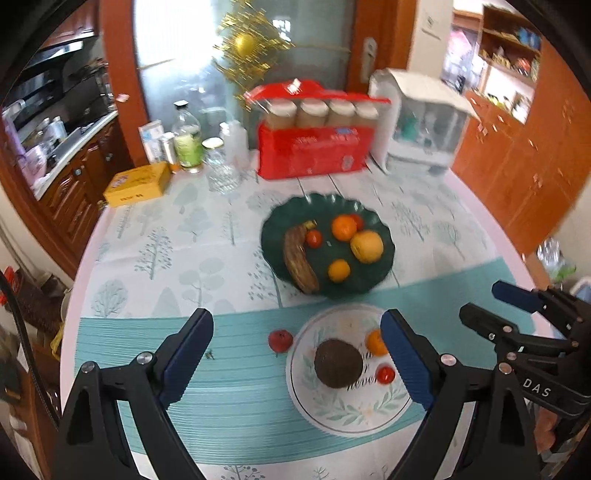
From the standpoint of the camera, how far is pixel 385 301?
35.1cm

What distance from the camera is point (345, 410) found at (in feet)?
0.805

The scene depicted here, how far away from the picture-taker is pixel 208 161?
54.7 cm

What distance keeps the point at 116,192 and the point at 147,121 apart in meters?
0.233

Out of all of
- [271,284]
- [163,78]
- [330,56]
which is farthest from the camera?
[330,56]

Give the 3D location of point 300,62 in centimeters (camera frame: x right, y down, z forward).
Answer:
(1.8, -52.3, 47.3)

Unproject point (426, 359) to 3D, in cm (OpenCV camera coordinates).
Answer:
(5.0, 4.1, 6.8)

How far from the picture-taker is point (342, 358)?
0.800 ft

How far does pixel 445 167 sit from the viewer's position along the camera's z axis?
541mm

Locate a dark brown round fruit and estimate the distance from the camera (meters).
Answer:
(338, 364), 0.241 meters

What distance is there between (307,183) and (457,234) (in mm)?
399

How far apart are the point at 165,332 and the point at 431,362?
353 millimetres

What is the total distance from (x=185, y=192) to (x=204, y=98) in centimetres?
28.7

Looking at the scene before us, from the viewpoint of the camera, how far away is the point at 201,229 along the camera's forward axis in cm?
43.0

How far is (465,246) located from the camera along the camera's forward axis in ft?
1.424

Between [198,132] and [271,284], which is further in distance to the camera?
[198,132]

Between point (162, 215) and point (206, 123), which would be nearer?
point (162, 215)

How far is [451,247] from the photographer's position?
429 mm
